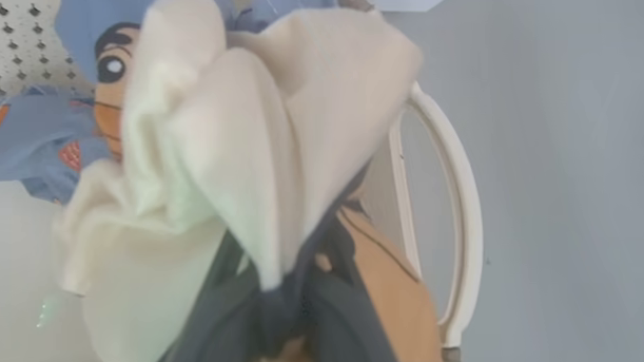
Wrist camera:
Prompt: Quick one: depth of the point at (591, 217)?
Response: ~19.1 inches

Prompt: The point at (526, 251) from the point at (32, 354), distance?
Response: ~14.7 inches

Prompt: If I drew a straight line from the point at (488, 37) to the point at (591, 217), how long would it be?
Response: ~7.5 inches

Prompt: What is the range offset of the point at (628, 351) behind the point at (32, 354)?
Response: ~7.1 inches

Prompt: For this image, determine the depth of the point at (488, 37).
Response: ~18.7 inches

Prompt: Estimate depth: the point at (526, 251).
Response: ~17.6 inches

